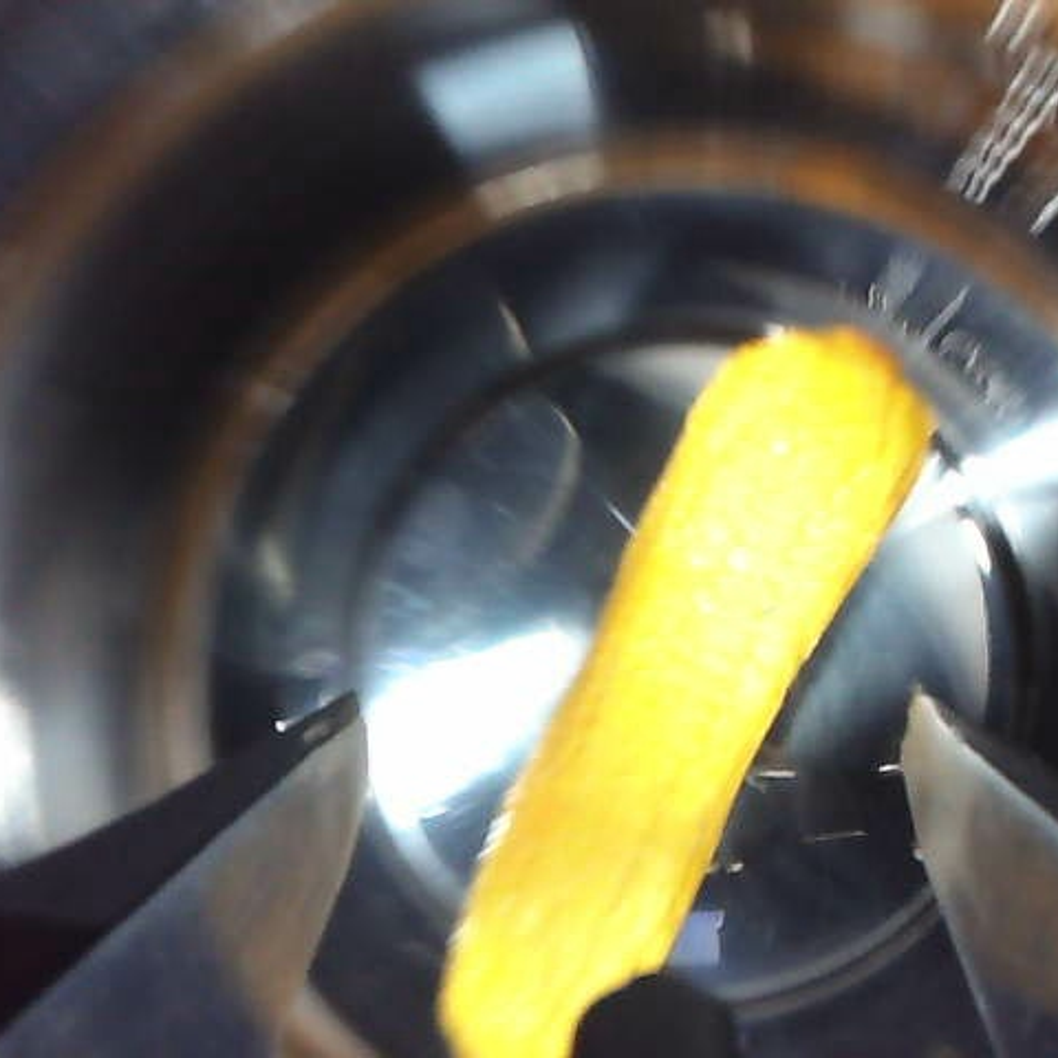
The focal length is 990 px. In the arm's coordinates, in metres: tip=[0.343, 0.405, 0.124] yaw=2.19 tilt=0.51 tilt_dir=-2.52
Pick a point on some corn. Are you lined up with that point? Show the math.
Corn: pixel (688, 686)
Spot straight below the gripper: (637, 713)
Error right in the image ≈ 0.007 m
Error up in the image ≈ 0.003 m
Image right, in the arm's axes = (cos(yaw), sin(yaw)) = (cos(2.19), sin(2.19)) = (-0.580, 0.814)
Image up, in the arm's axes = (-sin(yaw), cos(yaw)) = (-0.814, -0.580)
Move = error right · image right + error up · image up = 0.007 · (-0.580, 0.814) + 0.003 · (-0.814, -0.580) = (-0.007, 0.004) m
New position = tip + move = (0.343, 0.405) + (-0.007, 0.004) = (0.336, 0.409) m
Distance to move = √((-0.007)² + 0.004²) = 0.008 m
Lined up (within 0.02 m)? 0.008 < 0.02, so yes
